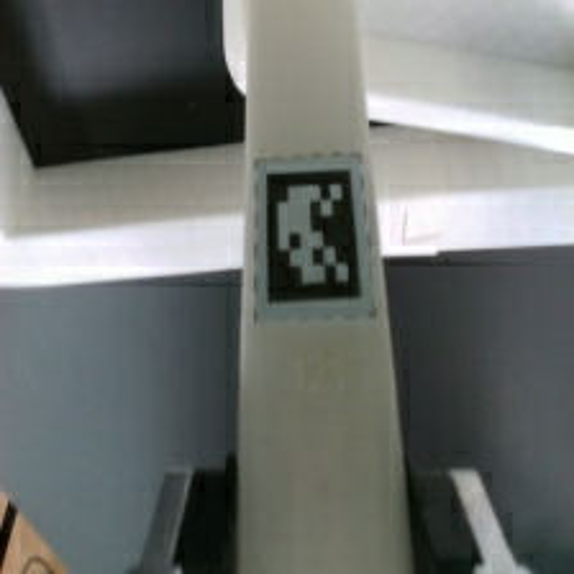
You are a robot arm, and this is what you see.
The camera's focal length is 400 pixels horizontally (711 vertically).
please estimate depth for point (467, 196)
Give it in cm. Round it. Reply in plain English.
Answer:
Point (467, 196) is at a depth of 18 cm.
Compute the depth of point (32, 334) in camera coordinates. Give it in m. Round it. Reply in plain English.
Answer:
The camera sees point (32, 334) at a depth of 0.28 m.
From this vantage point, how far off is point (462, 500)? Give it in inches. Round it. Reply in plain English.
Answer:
The camera is separated from point (462, 500) by 3 in.
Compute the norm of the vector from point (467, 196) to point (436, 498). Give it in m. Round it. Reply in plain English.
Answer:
Between point (467, 196) and point (436, 498), the distance is 0.12 m.
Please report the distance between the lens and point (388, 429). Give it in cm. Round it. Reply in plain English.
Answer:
Point (388, 429) is at a depth of 8 cm.
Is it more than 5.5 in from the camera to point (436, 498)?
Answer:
Nope
